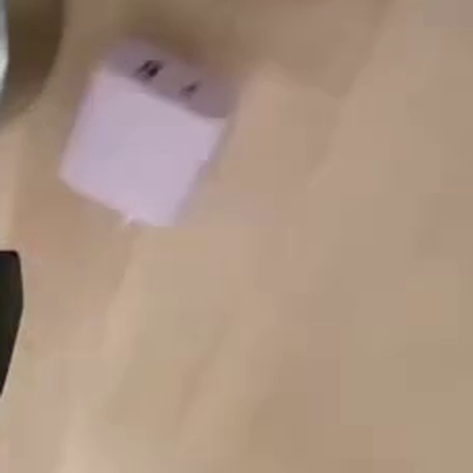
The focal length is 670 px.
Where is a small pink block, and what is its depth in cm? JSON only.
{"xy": [142, 135], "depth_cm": 19.6}
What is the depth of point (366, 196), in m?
0.219
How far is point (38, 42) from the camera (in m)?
0.211
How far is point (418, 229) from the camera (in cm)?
22.0
